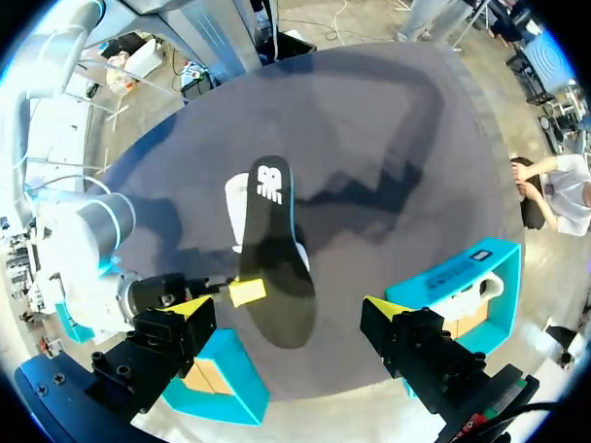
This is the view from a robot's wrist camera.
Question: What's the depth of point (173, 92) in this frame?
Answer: 125.7 centimeters.

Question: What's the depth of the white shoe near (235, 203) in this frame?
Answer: 38.5 centimeters.

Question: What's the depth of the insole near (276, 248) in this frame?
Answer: 23.8 centimeters.

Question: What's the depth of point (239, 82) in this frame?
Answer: 45.1 centimeters.

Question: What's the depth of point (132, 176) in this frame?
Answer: 50.4 centimeters.

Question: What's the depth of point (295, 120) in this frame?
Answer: 44.3 centimeters.

